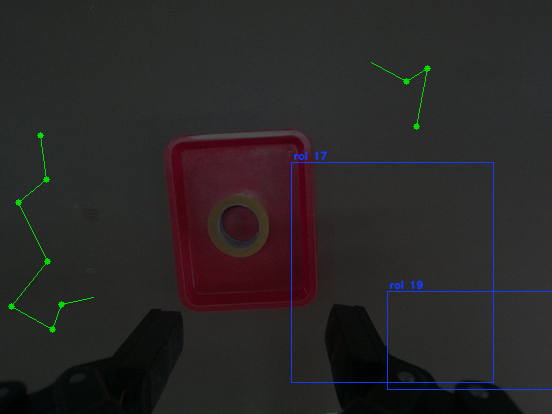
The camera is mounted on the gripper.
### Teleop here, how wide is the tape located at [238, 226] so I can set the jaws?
11.1 cm.

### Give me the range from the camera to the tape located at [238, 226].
64.3 cm.

